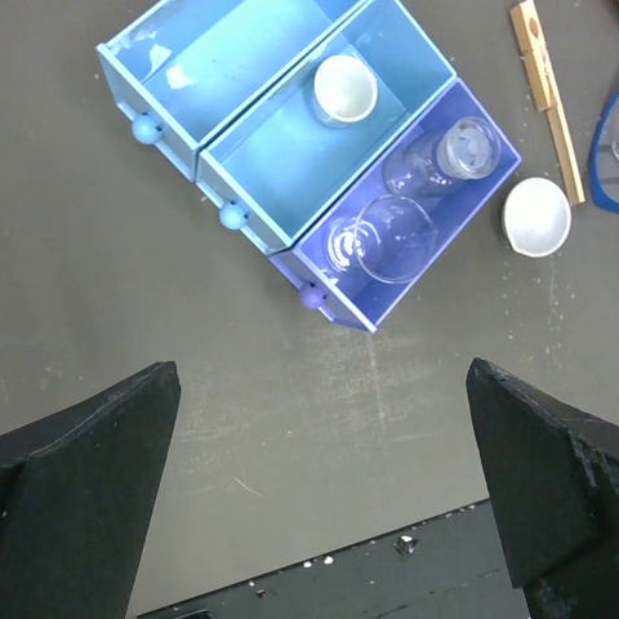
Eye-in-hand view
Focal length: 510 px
Prompt: Determine whether the white cup at pixel <346, 90> is narrower than 2.7 centimeters.
Response: No

Prompt: Would you say the white cup at pixel <346, 90> or the white bowl at pixel <538, 212> is farther from the camera? Reply in plain English.
Response: It would be the white bowl.

Prompt: From where this photo was taken, how far away is the blue drawer box at pixel <280, 167>? Reply in plain English.
Response: The depth is 37.4 centimeters.

Prompt: distance the white cup at pixel <346, 90> and the white bowl at pixel <538, 212>
Reply in plain English.
Response: ~19.5 centimeters

